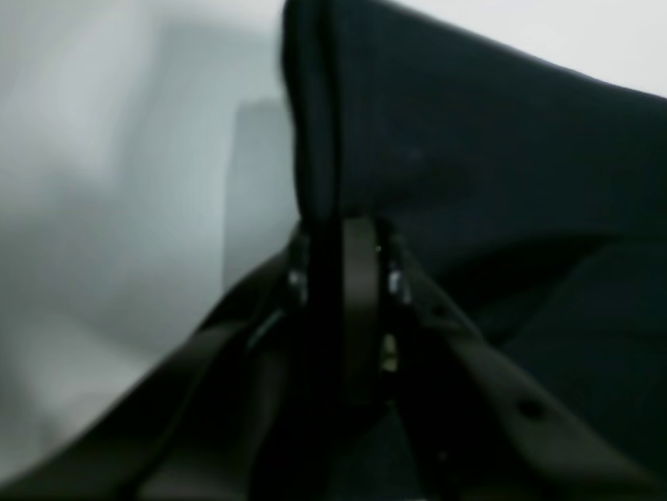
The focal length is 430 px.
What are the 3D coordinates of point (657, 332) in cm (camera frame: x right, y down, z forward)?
(13.2, 3.3, 17.3)

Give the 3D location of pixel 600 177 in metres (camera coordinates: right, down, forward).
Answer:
(0.113, -0.031, 0.180)

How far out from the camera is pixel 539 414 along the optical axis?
60 mm

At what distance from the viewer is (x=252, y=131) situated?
214mm

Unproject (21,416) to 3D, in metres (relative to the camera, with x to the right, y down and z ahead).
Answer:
(-0.142, 0.075, 0.196)

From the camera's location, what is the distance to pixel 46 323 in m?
0.202

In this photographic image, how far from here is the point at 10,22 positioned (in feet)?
0.735

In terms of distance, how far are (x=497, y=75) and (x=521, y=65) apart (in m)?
0.012

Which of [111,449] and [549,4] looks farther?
[549,4]

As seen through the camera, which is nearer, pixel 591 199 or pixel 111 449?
pixel 111 449

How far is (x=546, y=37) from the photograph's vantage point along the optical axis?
219 mm

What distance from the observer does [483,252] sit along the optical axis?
17.2 centimetres

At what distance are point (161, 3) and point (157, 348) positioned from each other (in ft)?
0.578

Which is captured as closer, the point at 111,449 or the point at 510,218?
the point at 111,449

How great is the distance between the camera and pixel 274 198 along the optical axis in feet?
0.689

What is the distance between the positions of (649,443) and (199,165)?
227mm

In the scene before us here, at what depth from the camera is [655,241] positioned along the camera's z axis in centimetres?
17.8

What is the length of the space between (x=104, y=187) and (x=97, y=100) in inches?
1.78

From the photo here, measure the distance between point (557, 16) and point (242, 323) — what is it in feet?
0.772

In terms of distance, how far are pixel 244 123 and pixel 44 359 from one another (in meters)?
0.145

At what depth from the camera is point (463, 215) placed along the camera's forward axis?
171mm
